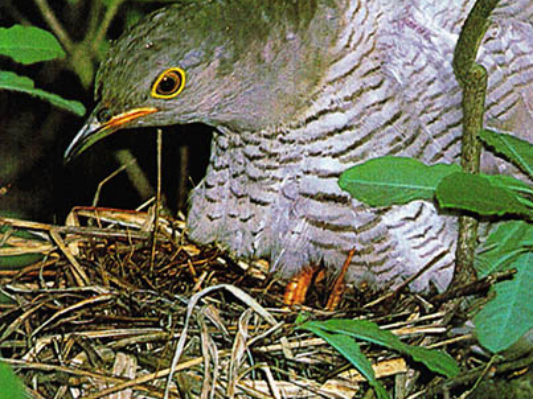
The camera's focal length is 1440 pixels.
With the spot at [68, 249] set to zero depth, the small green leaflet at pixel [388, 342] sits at -0.069 m.
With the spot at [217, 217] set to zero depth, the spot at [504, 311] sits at -0.092 m.
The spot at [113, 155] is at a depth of 0.540 m.
